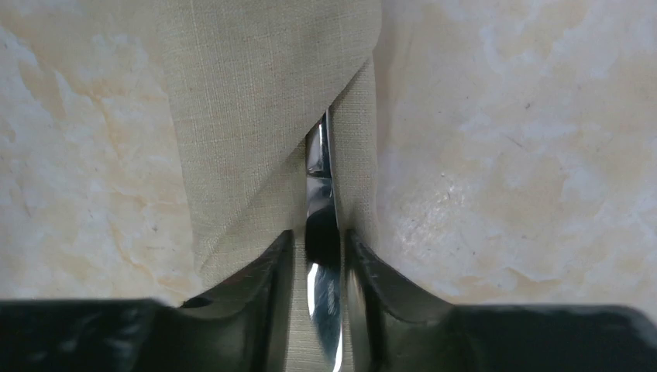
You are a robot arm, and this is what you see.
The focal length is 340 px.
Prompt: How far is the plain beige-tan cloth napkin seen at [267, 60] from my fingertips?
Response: 7.5 cm.

